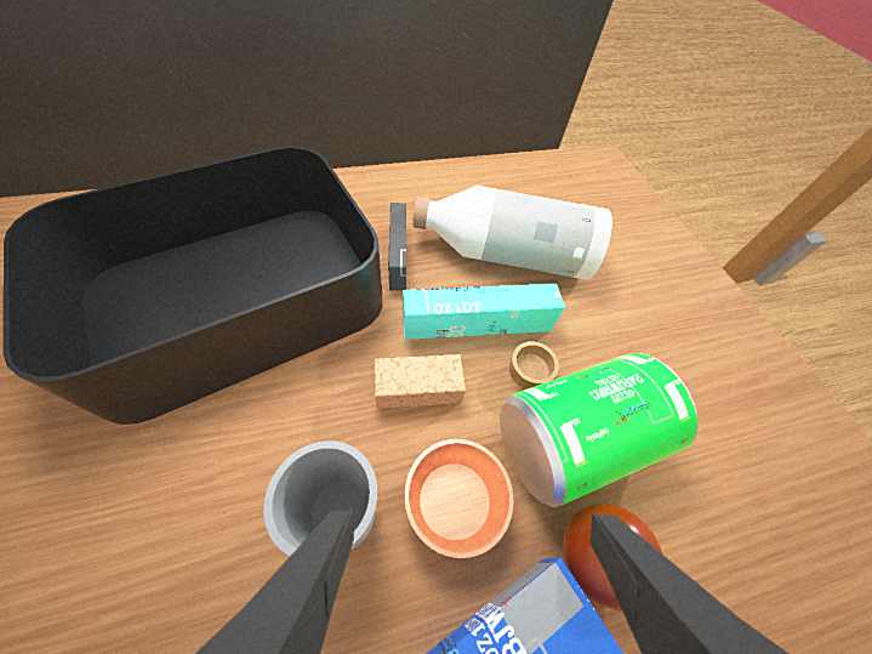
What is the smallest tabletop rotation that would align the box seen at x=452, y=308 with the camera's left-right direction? about 6 degrees
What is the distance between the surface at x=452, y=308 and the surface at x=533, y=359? about 85 millimetres
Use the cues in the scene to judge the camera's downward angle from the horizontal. about 57 degrees
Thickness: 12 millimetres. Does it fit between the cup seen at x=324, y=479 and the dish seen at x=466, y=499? yes
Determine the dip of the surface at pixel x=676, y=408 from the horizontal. about 23 degrees
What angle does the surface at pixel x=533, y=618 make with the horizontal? about 0 degrees
